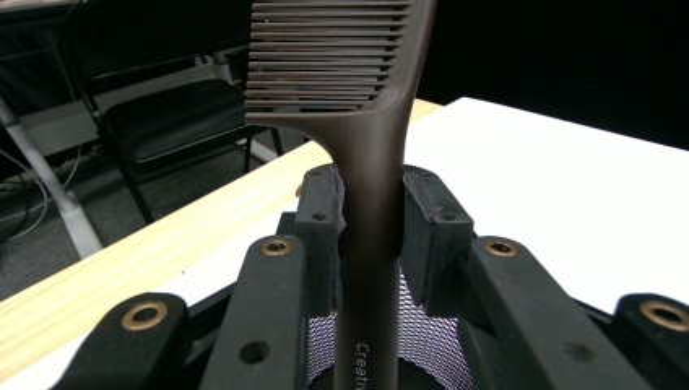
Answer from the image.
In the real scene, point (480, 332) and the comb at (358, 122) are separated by 5.3cm, point to point.
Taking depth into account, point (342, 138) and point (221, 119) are 97.7cm apart.
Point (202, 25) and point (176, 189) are 82.5cm apart.
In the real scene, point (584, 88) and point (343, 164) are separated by 103.2cm, point to point.
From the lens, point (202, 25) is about 81.1cm away.
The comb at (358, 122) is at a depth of 8.7cm.
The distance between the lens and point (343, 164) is 9.0cm.
